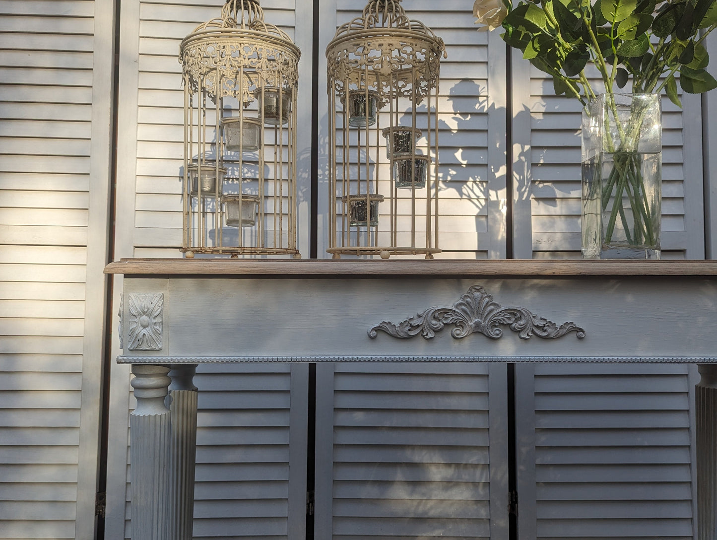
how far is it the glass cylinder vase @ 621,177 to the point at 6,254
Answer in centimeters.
135.1 centimeters

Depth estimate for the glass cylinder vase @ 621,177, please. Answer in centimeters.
129.3 centimeters

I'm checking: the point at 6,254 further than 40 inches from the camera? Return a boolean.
true

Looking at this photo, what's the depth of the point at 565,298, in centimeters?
121.9 centimeters

